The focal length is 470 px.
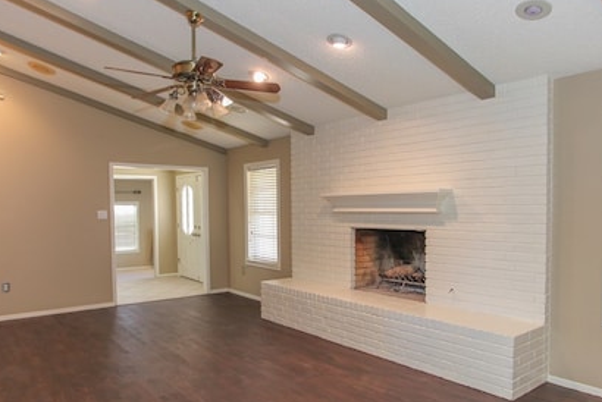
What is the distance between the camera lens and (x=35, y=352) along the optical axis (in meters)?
4.45

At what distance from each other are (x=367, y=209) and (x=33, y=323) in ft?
13.6

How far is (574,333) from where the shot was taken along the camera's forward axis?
3.38 m

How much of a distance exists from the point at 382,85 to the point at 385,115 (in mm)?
578

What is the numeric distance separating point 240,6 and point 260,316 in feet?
12.3

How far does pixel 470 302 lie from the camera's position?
4.00 meters

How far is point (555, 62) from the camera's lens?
333cm

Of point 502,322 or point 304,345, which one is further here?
point 304,345

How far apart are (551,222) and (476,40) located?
1469 millimetres

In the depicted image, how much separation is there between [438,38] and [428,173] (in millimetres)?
1408

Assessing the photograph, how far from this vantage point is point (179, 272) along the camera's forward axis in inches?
362

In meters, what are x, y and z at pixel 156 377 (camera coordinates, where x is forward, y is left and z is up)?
(3.74, 1.16, -1.43)

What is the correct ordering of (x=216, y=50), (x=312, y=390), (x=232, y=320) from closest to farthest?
(x=312, y=390) → (x=216, y=50) → (x=232, y=320)

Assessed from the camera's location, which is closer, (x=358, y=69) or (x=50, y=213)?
(x=358, y=69)

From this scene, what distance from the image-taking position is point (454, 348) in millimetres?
3554

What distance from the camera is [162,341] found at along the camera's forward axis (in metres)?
4.78

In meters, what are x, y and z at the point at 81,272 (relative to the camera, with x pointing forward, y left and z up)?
(6.31, 2.91, -0.96)

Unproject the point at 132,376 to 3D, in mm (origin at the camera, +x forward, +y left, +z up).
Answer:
(3782, 1362, -1430)

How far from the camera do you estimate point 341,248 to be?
209 inches

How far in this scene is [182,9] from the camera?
10.8 feet

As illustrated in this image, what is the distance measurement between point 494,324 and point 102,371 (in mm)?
3208

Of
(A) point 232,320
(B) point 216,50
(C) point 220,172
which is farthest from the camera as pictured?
(C) point 220,172

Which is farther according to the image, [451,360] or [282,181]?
[282,181]
